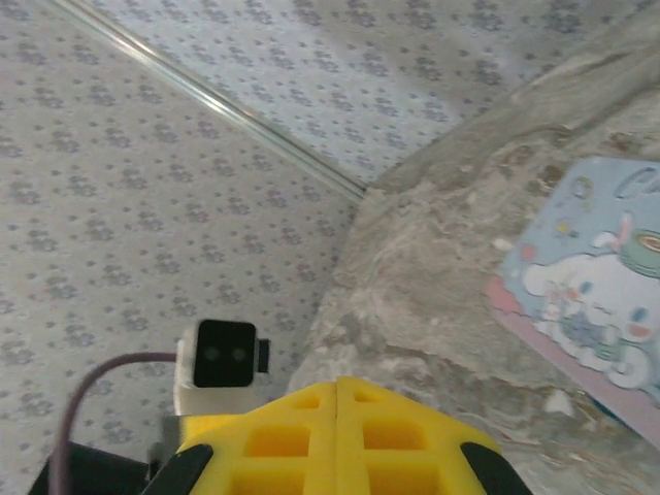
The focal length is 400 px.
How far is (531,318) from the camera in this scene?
0.25 metres

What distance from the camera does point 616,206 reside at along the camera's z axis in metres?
0.24

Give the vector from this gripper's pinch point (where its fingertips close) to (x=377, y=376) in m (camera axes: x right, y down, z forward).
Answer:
(0.057, 0.126, 0.409)

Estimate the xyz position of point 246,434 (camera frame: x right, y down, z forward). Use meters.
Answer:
(-0.014, 0.032, 0.068)

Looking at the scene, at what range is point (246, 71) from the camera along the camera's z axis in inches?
30.30

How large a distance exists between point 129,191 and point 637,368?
0.79m

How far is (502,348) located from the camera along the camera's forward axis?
358 mm

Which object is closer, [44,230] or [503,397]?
[503,397]

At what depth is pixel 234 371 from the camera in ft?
0.82

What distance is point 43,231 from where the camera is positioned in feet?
2.24

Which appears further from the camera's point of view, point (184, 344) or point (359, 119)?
point (359, 119)

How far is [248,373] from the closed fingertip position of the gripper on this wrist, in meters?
0.18

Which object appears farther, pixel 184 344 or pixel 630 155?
pixel 630 155

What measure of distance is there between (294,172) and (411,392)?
0.61m

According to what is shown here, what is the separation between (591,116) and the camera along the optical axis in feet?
1.33

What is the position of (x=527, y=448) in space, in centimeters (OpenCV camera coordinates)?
(14.4, 14.7, 29.3)

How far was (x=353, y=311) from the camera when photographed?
654 millimetres

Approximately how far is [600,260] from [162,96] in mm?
837

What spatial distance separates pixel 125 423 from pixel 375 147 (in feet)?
2.25

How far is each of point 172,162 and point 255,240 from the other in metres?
0.23

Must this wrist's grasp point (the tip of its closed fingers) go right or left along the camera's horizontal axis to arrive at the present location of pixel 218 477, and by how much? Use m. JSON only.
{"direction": "left", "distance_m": 0.017}

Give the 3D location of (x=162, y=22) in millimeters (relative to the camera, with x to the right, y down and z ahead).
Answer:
(-310, -415, 732)

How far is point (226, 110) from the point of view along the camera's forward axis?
85.9 centimetres

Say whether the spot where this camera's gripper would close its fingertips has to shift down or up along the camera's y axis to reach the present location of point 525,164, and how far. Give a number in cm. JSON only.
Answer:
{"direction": "up", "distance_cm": 13.1}

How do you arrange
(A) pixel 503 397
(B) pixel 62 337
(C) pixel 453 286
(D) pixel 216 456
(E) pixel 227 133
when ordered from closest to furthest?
(D) pixel 216 456, (A) pixel 503 397, (C) pixel 453 286, (B) pixel 62 337, (E) pixel 227 133

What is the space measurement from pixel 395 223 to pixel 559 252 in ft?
1.40

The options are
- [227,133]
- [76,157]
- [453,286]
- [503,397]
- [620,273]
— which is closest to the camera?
[620,273]
